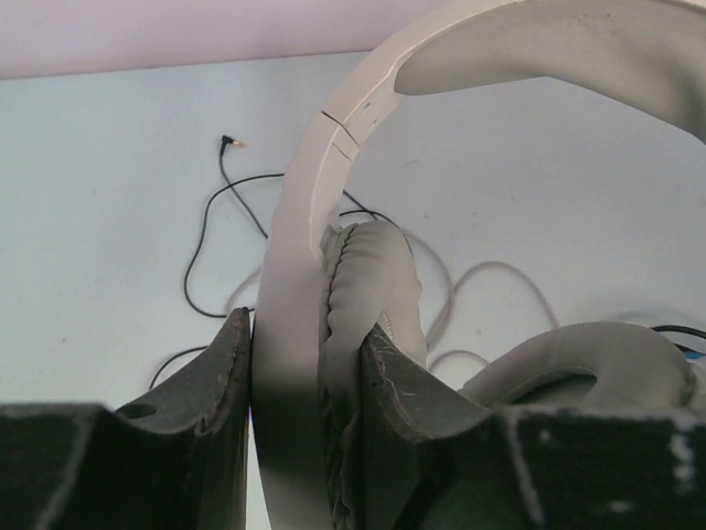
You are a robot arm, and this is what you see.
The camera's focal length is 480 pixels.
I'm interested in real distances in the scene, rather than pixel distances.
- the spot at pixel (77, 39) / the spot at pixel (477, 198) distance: 49 centimeters
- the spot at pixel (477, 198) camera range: 54 centimeters
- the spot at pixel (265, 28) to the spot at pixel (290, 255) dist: 52 centimeters
